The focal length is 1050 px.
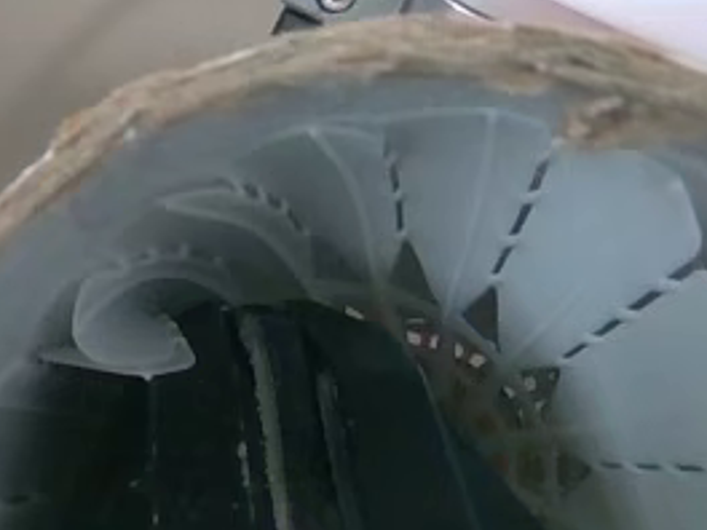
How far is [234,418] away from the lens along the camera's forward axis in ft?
0.226

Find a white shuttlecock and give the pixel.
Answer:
[598,314]

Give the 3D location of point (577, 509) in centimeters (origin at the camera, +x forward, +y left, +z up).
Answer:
(9.8, -1.9, -2.2)

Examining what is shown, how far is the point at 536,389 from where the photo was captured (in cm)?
10.0

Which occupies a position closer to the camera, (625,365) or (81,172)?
(81,172)

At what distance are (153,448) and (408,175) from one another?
34 mm

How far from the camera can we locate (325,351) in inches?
2.99

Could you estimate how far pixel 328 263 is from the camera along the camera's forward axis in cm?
9.5

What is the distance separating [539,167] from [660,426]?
2.3cm

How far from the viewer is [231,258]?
0.088 metres

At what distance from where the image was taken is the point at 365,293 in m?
0.098

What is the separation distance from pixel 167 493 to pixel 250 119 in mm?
25

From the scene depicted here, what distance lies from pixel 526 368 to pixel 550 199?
1.9 centimetres

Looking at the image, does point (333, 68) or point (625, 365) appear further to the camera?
point (625, 365)

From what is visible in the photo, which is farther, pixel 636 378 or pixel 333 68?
pixel 636 378

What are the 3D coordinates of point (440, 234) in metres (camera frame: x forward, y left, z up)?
(0.093, -0.007, 0.003)

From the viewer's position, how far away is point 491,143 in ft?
0.274

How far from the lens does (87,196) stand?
0.217ft
